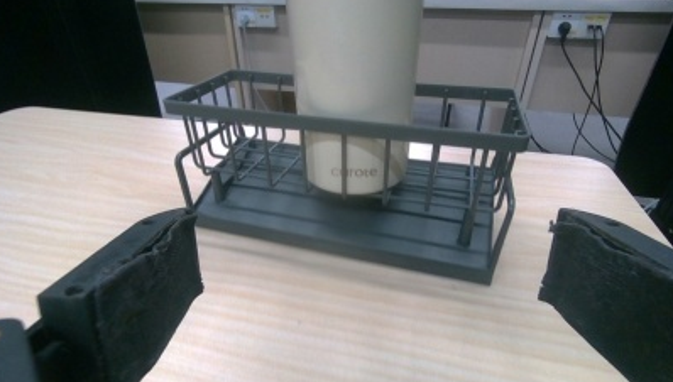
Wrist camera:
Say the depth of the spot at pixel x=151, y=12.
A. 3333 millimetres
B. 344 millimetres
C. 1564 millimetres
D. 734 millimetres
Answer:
C.
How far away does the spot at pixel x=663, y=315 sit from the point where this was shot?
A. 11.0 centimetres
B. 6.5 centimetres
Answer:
B.
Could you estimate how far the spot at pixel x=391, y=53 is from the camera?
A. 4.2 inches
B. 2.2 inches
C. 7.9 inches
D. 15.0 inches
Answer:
C.
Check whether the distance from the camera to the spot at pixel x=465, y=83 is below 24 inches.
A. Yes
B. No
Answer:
B.
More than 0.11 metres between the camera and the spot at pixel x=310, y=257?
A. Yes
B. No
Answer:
A.
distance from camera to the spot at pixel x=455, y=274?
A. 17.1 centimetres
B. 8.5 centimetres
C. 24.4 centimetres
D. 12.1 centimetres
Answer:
C.
